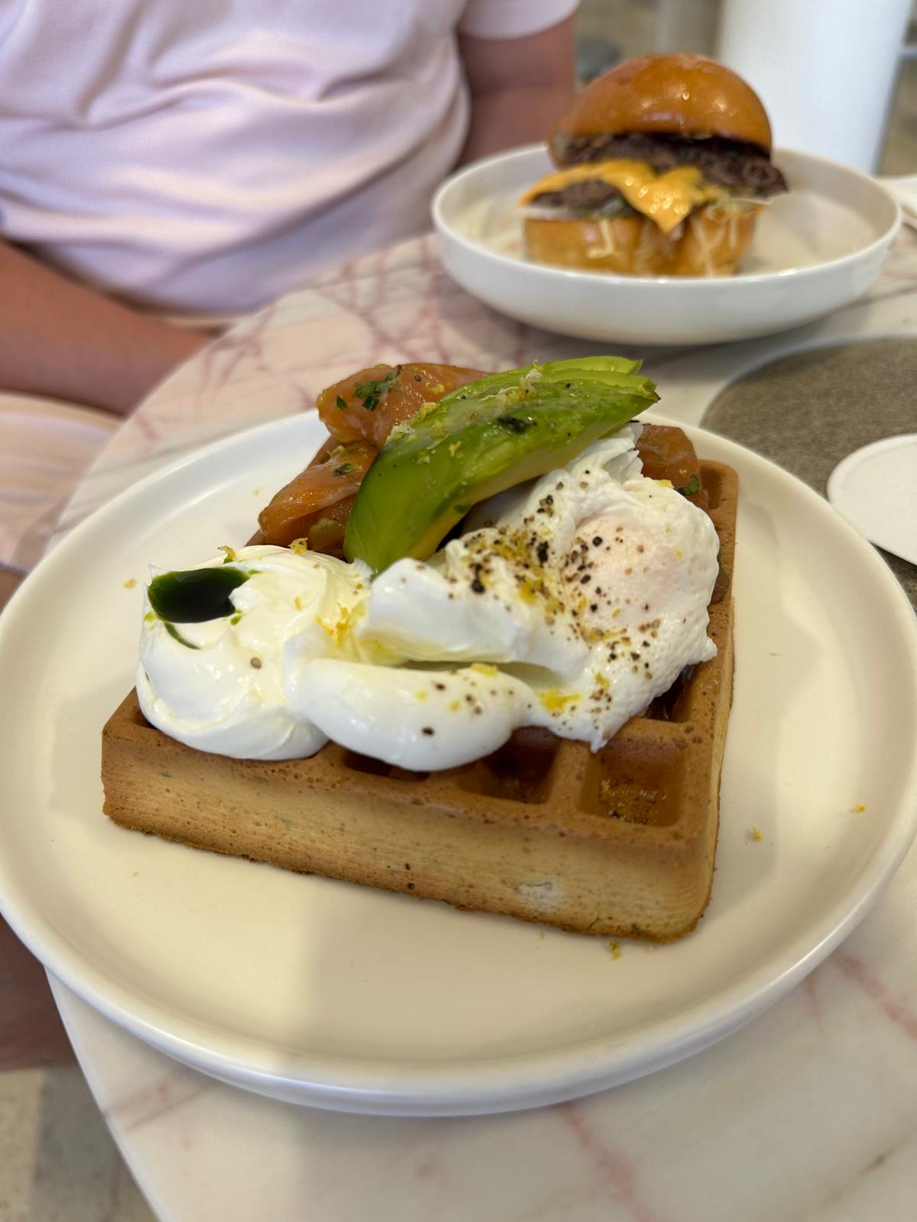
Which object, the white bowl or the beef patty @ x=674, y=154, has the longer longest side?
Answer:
The white bowl.
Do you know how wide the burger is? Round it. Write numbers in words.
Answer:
Twelve centimetres.
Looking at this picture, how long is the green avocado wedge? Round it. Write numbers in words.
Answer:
Nine centimetres.
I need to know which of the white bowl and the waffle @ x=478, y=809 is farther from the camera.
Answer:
The white bowl.
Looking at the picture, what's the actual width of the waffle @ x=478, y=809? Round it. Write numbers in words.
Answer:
Thirteen centimetres.
